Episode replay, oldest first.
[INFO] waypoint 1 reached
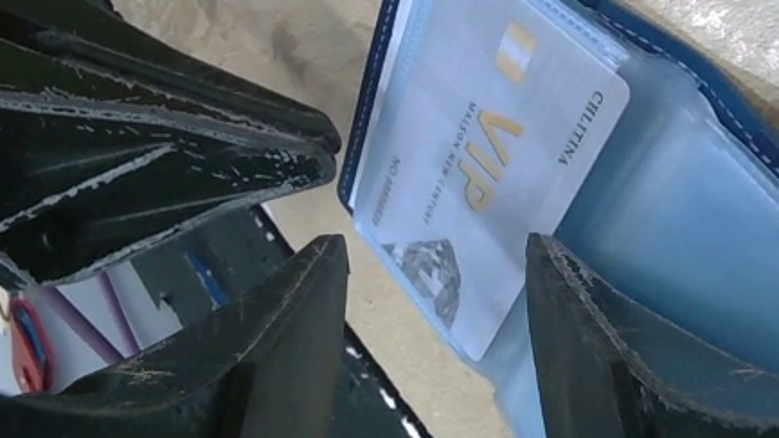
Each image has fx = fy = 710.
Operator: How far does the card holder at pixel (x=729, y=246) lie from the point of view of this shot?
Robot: 11.5 cm
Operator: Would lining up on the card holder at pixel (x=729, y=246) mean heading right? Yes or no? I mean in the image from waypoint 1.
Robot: yes
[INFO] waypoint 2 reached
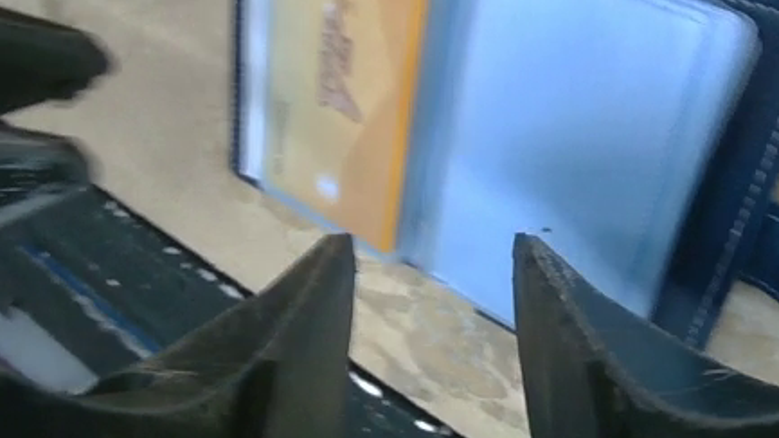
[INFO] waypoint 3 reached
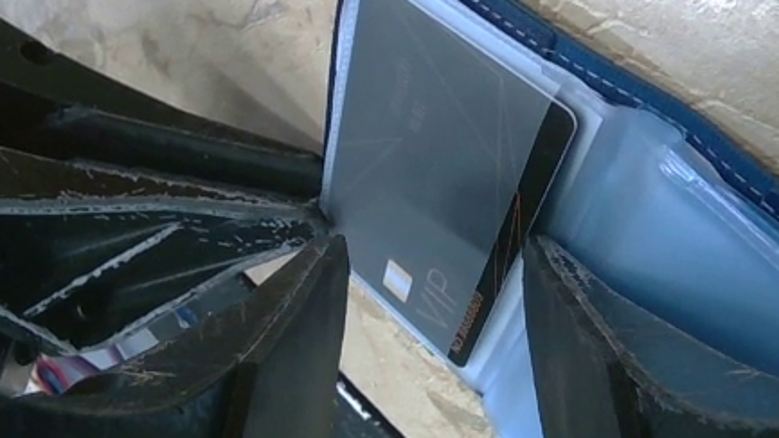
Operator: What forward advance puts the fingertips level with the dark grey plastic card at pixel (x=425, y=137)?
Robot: 2.1 cm
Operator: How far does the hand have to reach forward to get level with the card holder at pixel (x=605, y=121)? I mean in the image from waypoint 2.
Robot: 2.1 cm
